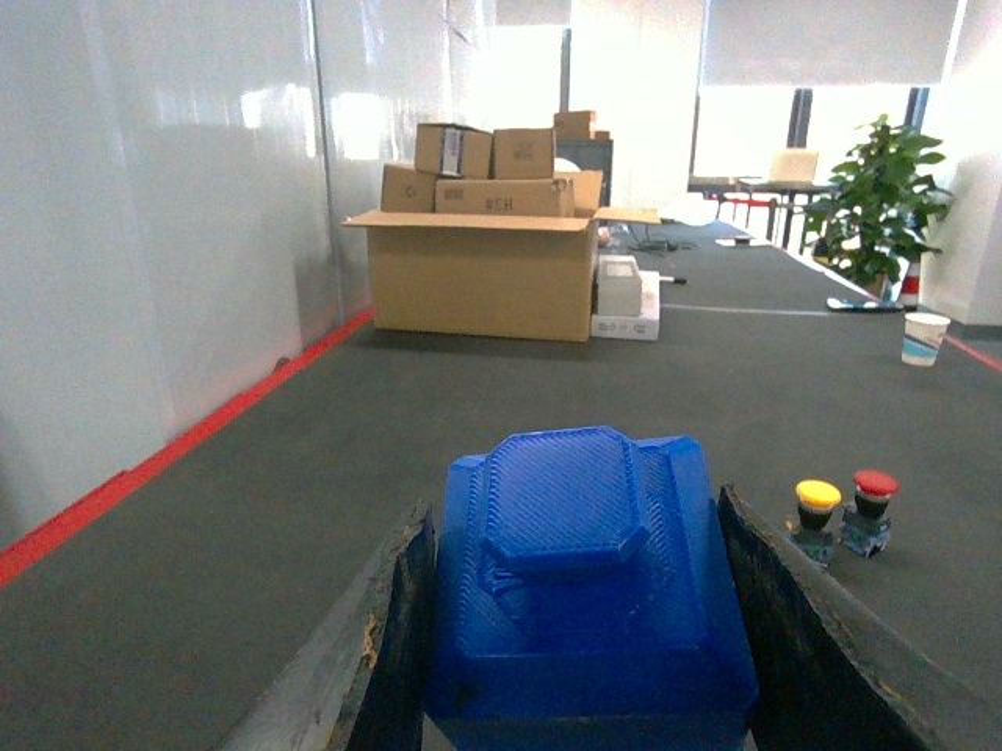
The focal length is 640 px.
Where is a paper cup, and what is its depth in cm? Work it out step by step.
Location: (924, 327)
Edge pixels: (923, 366), (928, 313)
Size in the image = √((928 − 923)² + (366 − 313)²) = 53 px
Real size ≈ 9.9 cm
Depth = focal length × real size ÷ size in the image = 640 × 9.9 ÷ 53 = 119.5 cm
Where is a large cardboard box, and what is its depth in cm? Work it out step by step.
Location: (450, 149)
Edge pixels: (415, 147), (490, 153)
Size in the image = √((490 − 415)² + (153 − 147)²) = 75 px
Real size ≈ 15.1 cm
Depth = focal length × real size ÷ size in the image = 640 × 15.1 ÷ 75 = 128.9 cm
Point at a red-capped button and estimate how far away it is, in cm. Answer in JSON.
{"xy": [874, 484], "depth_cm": 59.6}
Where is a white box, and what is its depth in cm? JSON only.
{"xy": [606, 327], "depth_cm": 132.2}
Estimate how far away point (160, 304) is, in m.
0.86
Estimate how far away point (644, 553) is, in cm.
8.2
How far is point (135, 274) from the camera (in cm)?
81.1
